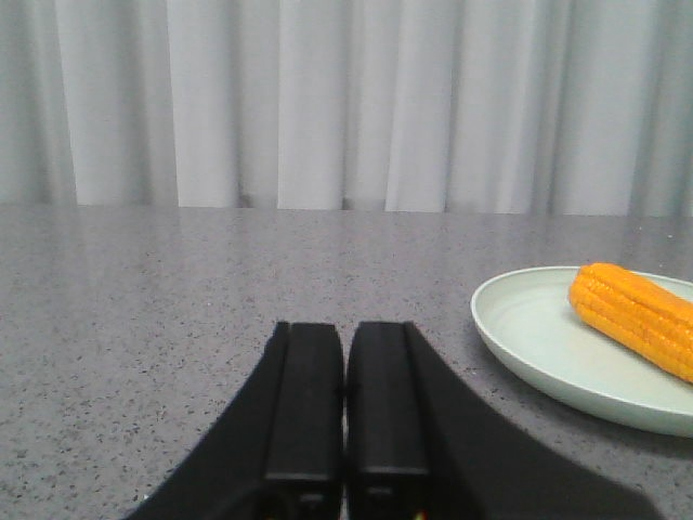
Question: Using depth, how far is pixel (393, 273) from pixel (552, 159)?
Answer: about 344 mm

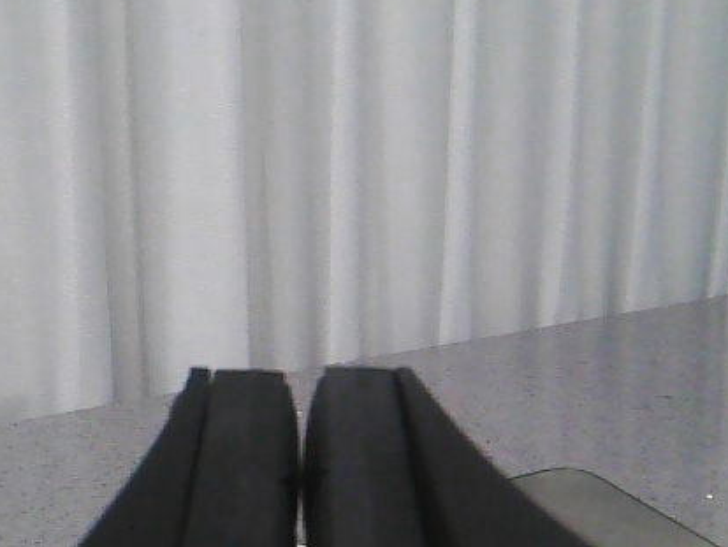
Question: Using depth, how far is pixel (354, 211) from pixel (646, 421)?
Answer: about 310 mm

